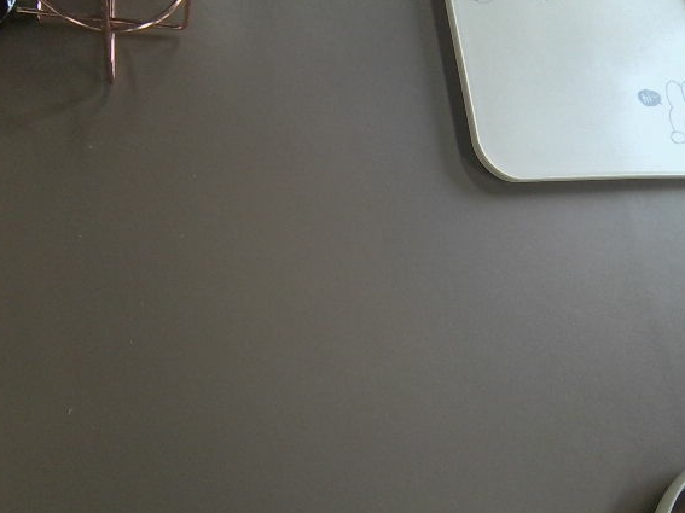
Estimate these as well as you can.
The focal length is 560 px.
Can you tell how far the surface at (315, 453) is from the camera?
~342mm
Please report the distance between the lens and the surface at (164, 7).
~375mm
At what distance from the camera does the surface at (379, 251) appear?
~389mm
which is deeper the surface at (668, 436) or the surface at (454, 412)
The surface at (668, 436)
